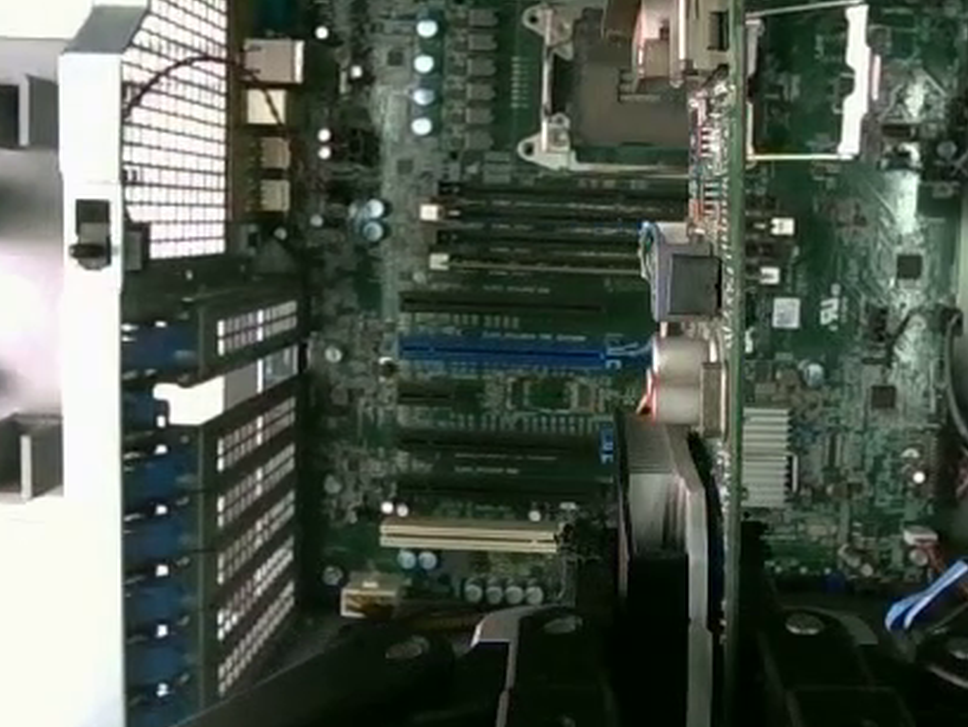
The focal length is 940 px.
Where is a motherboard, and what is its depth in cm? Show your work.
Pixel: (484, 174)
Endpoints: (285, 243), (952, 243)
Size in pixels = 952 - 285 = 667 px
Real size: about 29.1 cm
Distance from the camera = focal length * real size / size in pixels = 940 * 29.1 / 667 = 41.0 cm
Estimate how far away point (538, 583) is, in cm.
41.2
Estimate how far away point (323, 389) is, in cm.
41.1
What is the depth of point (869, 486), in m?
0.415
